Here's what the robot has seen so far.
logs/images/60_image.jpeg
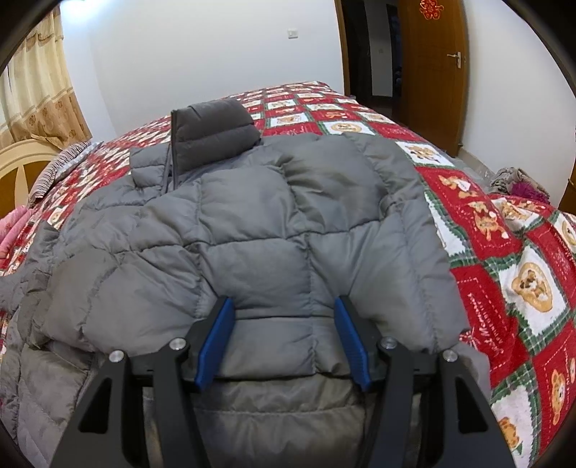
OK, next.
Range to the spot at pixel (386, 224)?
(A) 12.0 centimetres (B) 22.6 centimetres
A
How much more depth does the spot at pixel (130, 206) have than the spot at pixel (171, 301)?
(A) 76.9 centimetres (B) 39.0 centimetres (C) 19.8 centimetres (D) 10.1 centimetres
D
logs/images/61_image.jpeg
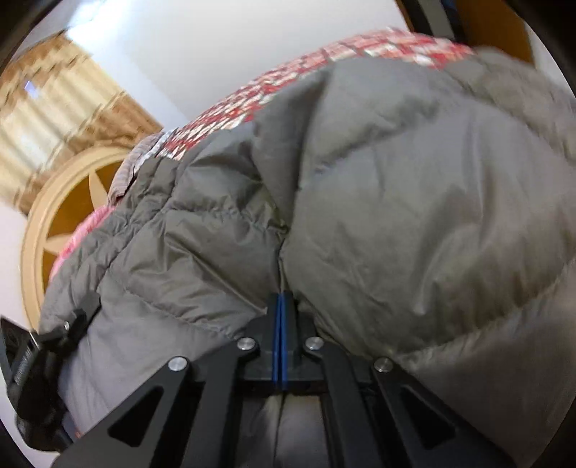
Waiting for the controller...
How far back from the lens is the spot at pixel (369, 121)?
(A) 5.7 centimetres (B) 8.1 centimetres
B
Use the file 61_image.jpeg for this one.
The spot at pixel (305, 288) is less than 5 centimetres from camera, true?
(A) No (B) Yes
A
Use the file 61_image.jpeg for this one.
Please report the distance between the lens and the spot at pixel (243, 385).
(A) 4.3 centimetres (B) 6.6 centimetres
B
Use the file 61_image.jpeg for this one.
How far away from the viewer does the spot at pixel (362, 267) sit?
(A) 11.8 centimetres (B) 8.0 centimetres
B
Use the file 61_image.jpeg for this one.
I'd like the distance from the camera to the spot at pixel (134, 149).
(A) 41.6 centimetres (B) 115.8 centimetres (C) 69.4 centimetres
B
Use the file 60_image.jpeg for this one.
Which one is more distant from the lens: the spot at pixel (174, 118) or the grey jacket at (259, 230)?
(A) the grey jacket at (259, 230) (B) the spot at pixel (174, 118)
B
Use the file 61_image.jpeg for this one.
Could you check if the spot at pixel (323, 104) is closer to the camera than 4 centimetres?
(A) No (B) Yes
A
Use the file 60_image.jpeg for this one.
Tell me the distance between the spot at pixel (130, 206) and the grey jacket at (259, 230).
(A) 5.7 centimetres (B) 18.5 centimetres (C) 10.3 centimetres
B
